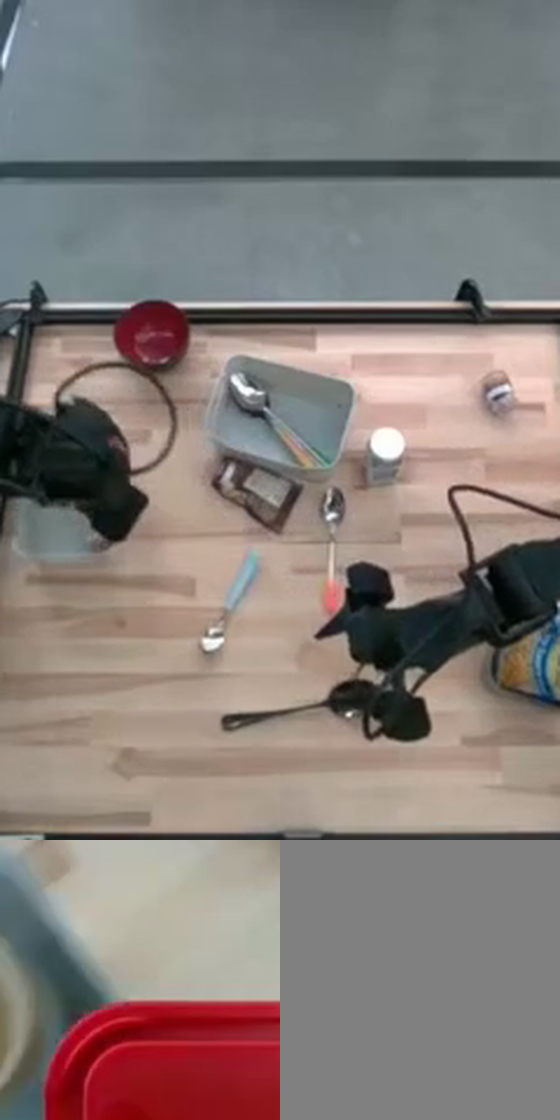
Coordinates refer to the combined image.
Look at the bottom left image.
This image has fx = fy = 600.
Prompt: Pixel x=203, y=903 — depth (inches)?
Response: Its depth is about 11.6 inches.

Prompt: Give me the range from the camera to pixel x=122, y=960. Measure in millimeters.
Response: It's about 292 millimeters away.

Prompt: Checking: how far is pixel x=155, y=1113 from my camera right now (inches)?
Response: About 2.6 inches.

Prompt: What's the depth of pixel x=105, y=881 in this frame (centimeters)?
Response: About 29.8 centimeters from the camera.

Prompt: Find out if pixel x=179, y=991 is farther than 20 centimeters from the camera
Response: yes

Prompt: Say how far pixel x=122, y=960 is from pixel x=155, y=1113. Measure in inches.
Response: 8.9 inches

